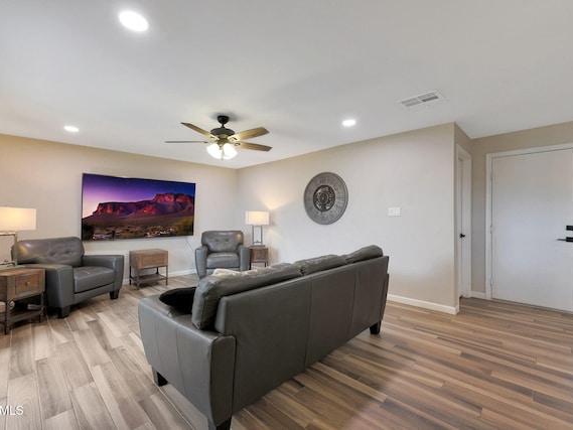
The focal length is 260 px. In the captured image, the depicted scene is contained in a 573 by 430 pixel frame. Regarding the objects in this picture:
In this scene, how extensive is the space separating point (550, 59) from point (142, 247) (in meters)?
5.66

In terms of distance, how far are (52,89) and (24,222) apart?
5.06ft

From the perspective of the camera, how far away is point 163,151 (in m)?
4.57

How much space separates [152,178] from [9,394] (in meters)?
3.83

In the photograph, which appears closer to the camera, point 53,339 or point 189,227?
point 53,339

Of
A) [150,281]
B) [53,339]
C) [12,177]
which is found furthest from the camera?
[150,281]

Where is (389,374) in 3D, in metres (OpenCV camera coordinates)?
(0.79, 1.24, 2.09)

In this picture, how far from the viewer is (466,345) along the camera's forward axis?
8.49 ft

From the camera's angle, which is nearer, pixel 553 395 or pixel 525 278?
pixel 553 395

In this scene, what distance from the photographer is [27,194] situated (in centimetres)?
370

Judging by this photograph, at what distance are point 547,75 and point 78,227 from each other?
19.8 feet

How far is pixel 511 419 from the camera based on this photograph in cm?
167

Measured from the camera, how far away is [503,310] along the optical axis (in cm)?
357

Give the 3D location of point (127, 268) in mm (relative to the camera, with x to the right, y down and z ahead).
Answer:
(-2868, 959, 4573)

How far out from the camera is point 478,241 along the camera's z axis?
162 inches

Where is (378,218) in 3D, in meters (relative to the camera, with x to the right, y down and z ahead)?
(1.34, 0.04, 3.98)

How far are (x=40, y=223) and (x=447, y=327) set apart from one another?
5.68 m

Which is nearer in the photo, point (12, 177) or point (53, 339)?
point (53, 339)

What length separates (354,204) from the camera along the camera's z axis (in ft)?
13.9

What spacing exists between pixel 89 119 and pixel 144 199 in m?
1.90

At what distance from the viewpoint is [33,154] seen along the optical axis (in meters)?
3.76

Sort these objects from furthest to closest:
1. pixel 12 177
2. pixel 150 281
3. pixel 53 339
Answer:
pixel 150 281 > pixel 12 177 > pixel 53 339

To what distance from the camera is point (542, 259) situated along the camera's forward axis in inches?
144
